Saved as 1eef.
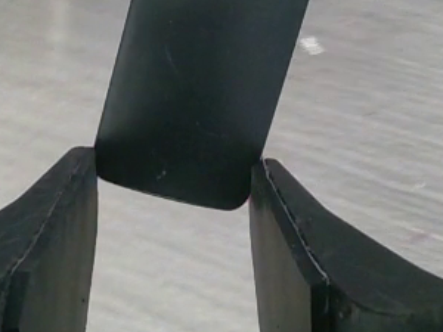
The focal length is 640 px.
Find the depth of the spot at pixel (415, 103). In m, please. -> around 0.245 meters
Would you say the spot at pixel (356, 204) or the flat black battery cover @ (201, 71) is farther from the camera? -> the spot at pixel (356, 204)
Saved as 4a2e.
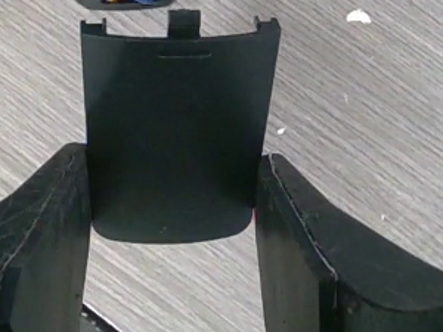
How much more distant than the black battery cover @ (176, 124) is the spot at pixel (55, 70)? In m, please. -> around 0.173 meters
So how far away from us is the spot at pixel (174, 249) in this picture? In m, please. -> around 0.314 meters
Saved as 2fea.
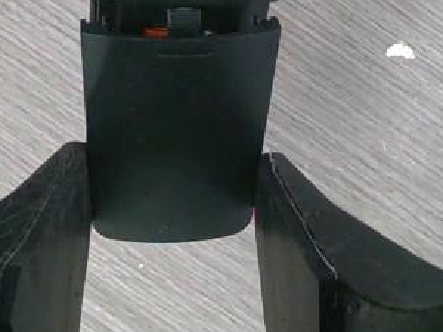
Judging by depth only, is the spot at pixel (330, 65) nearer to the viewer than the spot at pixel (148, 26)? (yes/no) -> no
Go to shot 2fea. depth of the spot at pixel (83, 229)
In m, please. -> around 0.134 meters
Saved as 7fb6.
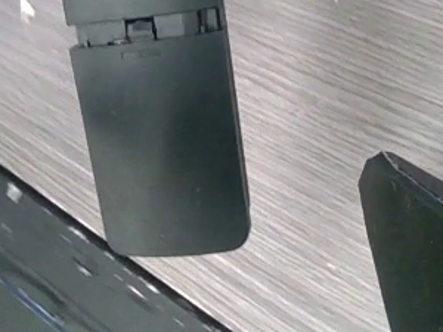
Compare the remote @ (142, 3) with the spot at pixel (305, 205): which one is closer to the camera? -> the remote @ (142, 3)
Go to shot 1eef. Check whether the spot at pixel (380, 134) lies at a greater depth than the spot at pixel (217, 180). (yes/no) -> yes
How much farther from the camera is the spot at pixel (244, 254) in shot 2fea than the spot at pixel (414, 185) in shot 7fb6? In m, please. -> 0.149 meters
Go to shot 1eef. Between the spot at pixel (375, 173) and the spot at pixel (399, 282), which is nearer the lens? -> the spot at pixel (399, 282)
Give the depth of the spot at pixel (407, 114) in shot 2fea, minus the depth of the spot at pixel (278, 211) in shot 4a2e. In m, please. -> 0.134 meters
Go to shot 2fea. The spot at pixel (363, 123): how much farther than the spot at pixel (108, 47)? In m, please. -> around 0.133 meters
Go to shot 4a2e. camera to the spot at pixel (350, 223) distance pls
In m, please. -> around 0.099 meters
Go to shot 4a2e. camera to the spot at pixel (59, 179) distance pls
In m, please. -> around 0.120 meters
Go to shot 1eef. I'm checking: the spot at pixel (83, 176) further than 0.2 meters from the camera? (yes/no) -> no
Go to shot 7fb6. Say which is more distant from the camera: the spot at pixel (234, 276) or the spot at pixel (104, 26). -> the spot at pixel (234, 276)
